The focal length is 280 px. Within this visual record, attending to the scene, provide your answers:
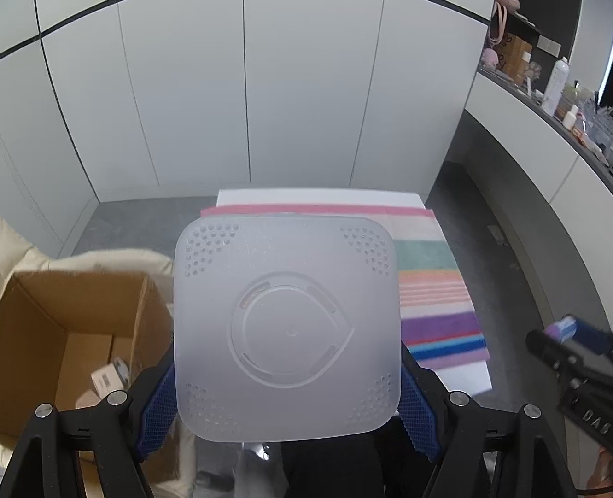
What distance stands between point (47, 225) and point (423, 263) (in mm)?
1433

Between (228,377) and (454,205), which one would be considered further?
(454,205)

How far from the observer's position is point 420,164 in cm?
124.0

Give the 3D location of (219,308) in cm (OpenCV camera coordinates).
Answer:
(-2.9, 2.0, 8.9)

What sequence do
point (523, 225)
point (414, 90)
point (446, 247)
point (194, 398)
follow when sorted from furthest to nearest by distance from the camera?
point (523, 225) → point (414, 90) → point (446, 247) → point (194, 398)

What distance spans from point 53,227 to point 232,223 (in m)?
1.38

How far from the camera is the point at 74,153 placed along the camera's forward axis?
1.00 m

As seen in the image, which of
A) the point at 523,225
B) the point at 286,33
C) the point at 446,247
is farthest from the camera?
the point at 523,225

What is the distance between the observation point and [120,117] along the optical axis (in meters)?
0.94

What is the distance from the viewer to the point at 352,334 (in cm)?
9.3

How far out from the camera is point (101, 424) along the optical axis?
5.1 centimetres

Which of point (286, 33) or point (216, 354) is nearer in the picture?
point (216, 354)

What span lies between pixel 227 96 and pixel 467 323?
3.539 feet

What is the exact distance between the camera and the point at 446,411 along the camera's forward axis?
0.227 ft

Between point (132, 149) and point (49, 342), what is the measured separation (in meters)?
1.01

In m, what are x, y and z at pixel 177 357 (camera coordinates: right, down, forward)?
(-0.043, 0.036, 0.083)

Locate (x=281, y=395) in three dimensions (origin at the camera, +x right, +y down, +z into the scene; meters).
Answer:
(-0.008, 0.049, 0.086)

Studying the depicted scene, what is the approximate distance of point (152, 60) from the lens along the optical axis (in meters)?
0.78

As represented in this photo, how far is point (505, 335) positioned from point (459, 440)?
131.3 centimetres

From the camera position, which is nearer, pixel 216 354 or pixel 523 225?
pixel 216 354

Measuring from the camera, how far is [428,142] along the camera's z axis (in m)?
1.14

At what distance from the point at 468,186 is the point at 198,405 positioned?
201.1 cm

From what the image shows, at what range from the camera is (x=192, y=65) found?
832 millimetres
